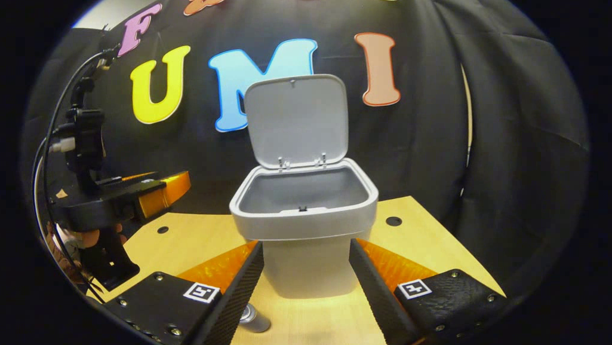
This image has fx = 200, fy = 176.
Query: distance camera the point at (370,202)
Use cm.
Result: around 23.9 cm
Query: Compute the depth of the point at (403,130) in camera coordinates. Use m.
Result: around 0.600 m
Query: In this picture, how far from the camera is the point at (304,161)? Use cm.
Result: around 39.3 cm
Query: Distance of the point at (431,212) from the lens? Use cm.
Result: around 68.3 cm
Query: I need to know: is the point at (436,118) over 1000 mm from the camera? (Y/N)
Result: N
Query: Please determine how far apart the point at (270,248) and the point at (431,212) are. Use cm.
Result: around 73.5 cm
